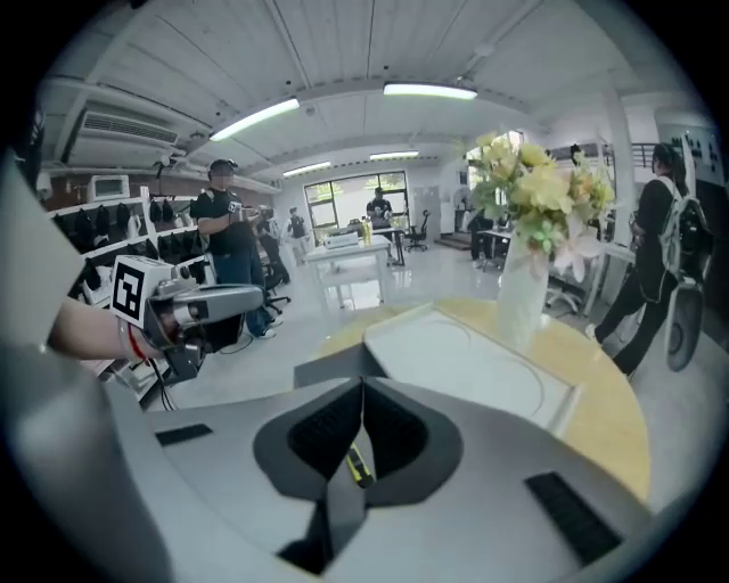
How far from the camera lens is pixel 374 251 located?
3.850 ft

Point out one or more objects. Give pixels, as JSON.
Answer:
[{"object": "knife", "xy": [358, 466]}]

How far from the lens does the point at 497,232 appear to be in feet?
6.877

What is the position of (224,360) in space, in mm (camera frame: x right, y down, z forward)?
(-1546, 727, 1461)

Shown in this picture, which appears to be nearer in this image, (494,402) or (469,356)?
(494,402)

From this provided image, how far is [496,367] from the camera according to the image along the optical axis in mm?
160

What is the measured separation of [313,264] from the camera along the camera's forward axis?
1216mm

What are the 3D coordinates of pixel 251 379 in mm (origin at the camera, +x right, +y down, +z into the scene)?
(-1034, 767, 1247)

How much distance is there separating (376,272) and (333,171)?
4.365 m

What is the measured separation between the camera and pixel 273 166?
10.399 ft

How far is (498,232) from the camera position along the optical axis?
2083 millimetres

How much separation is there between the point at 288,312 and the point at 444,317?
2.370m

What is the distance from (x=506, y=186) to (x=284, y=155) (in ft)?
15.519

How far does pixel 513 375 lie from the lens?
14.4 centimetres

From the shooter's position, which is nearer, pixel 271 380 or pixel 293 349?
pixel 271 380

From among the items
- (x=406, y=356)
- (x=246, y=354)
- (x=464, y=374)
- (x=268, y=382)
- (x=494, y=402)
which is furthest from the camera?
(x=246, y=354)

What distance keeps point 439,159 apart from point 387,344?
5.988 m

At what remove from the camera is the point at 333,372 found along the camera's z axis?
239 mm
